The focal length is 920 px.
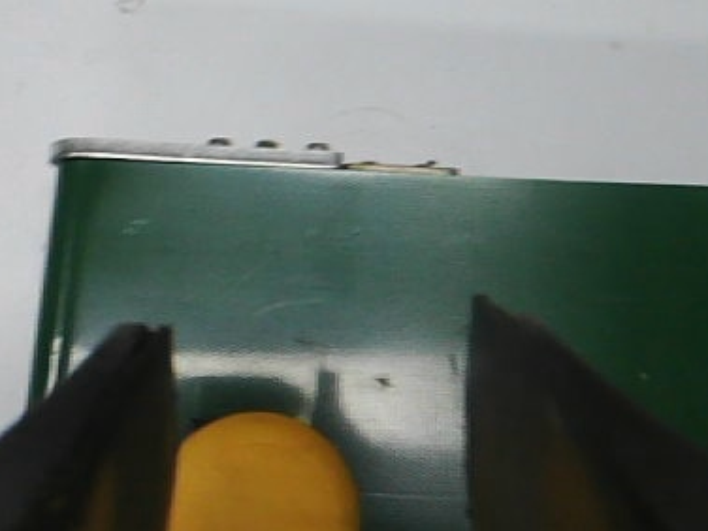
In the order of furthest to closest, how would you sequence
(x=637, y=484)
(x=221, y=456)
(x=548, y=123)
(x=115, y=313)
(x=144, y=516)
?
(x=548, y=123), (x=115, y=313), (x=221, y=456), (x=144, y=516), (x=637, y=484)

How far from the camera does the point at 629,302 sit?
0.256 meters

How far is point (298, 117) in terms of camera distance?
1.053 feet

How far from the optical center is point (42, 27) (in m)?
0.316

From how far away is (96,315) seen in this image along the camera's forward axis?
9.46 inches

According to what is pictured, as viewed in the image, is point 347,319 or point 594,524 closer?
point 594,524

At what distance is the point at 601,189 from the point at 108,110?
0.547 ft

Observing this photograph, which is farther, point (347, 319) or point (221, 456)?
point (347, 319)

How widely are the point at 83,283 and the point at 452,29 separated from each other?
0.551 feet

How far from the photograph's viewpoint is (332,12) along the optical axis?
328 millimetres

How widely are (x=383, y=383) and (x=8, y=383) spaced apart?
130 millimetres

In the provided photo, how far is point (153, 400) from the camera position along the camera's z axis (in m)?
0.114

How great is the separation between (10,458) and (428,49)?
0.269 m

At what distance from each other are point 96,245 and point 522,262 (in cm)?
11.4

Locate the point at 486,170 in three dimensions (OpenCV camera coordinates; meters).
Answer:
(0.047, -0.033, 0.325)

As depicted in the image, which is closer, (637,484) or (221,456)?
(637,484)

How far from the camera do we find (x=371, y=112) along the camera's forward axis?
1.064ft

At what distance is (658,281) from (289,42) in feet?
0.495

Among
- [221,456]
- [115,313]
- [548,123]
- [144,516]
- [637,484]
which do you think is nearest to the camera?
[637,484]

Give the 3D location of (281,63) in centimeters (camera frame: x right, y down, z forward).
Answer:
(-2.6, -7.2, 32.3)

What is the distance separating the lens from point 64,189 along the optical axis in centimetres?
24.4

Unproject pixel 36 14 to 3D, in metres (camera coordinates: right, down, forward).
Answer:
(-0.112, -0.089, 0.317)

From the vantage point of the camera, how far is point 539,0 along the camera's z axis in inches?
13.30
